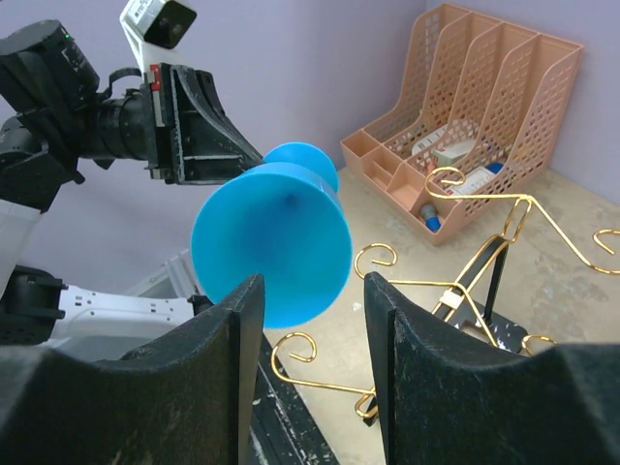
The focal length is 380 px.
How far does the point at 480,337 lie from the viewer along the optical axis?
0.638 meters

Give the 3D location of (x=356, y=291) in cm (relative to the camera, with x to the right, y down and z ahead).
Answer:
(8.1, 10.7, 76.4)

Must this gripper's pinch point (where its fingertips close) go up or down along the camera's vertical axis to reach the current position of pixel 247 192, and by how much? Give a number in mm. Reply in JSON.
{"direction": "up", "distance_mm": 39}

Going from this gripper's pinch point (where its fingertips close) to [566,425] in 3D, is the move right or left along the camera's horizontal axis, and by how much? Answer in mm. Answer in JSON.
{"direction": "right", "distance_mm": 24}

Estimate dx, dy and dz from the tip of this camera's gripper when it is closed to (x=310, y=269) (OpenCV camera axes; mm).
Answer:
(-2, 2, 62)

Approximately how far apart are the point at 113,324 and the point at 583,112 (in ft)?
2.889

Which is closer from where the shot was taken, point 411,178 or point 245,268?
point 245,268

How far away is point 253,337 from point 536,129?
76.6 centimetres

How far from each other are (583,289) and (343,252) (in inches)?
25.48

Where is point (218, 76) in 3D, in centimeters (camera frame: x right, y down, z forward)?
(-18.7, -30.8, 72.0)

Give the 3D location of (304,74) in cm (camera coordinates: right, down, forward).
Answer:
(-2.6, -35.1, 81.3)

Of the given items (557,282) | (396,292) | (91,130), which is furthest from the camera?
(557,282)

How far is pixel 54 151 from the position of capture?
0.343m

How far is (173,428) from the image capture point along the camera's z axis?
0.199ft

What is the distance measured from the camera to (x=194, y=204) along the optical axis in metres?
0.866

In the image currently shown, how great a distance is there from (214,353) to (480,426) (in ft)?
0.165

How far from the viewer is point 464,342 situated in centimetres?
7.9

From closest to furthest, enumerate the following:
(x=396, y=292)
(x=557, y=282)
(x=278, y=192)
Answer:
(x=396, y=292), (x=278, y=192), (x=557, y=282)

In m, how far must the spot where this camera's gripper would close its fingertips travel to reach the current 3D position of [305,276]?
0.064

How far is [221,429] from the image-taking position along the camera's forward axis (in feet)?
0.265

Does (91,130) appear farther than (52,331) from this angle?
No

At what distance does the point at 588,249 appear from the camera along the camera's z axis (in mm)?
694

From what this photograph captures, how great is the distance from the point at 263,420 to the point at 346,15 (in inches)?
31.58

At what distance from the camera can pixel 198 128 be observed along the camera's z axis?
33.1 cm

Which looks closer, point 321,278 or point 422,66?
point 321,278

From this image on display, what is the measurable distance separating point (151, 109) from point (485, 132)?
67.5 cm

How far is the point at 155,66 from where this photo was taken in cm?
30.5
